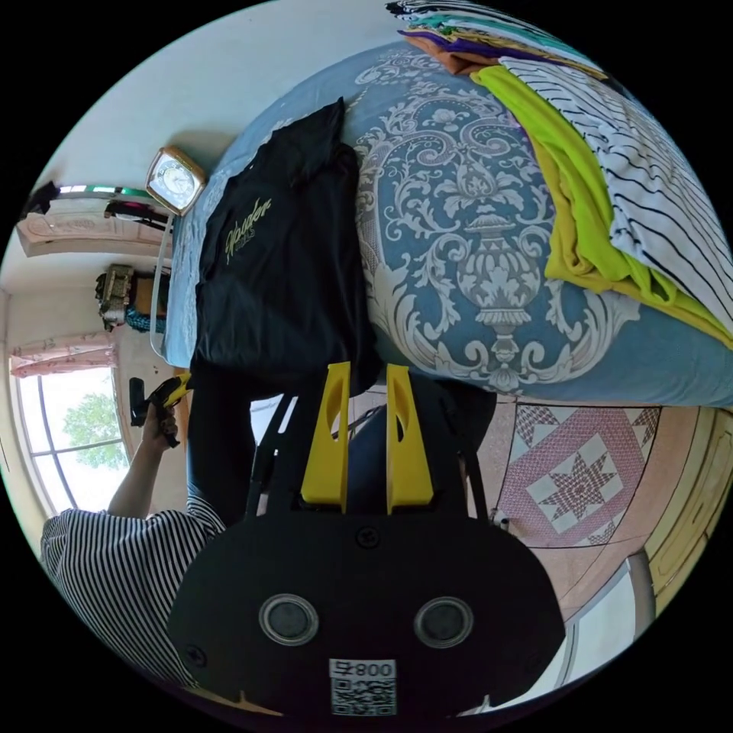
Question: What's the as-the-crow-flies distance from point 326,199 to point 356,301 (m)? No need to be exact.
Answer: ~0.20 metres

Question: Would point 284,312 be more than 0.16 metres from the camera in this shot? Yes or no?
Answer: yes

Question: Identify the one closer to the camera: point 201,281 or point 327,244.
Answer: point 327,244

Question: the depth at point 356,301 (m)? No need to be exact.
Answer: ~0.25 metres

